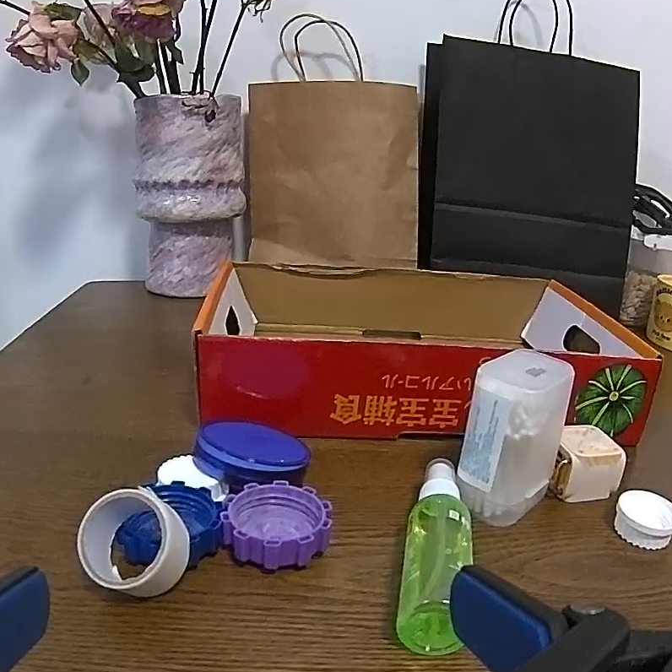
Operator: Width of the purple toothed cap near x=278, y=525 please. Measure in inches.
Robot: 2.0 inches.
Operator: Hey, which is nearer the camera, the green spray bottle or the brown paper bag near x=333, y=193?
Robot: The green spray bottle.
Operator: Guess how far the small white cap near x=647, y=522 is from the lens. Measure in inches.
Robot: 11.6 inches.
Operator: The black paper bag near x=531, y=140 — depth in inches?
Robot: 24.2 inches.
